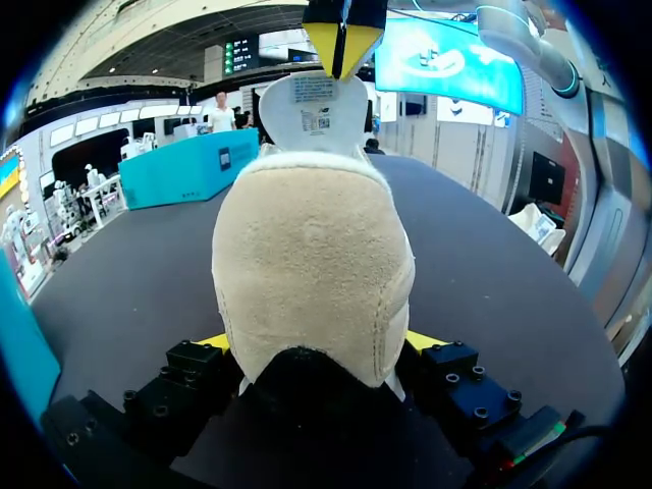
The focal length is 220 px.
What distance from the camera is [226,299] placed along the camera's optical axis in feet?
0.216

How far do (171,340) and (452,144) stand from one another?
481.5 centimetres

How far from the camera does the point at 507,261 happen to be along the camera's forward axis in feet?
0.690

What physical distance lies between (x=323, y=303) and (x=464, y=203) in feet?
1.498

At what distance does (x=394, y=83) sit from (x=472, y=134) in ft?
9.414

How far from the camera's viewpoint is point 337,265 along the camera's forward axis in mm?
61

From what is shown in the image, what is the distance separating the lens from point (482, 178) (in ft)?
9.041

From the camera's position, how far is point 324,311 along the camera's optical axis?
63mm

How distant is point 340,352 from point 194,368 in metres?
0.055

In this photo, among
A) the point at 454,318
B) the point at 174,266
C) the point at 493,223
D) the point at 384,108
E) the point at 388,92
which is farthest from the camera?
the point at 384,108

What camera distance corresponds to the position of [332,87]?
0.113 meters

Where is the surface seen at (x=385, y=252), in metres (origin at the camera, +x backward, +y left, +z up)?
(-0.063, -0.019, -0.001)

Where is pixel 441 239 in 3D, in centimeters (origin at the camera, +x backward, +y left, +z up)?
(-25.4, -15.5, 1.3)

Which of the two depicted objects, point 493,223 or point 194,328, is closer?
point 194,328

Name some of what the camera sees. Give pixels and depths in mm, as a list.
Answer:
- tongue (310,102): 118 mm

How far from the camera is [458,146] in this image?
3.234 m

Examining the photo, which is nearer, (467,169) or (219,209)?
(219,209)

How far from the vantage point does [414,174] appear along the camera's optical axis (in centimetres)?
58.0
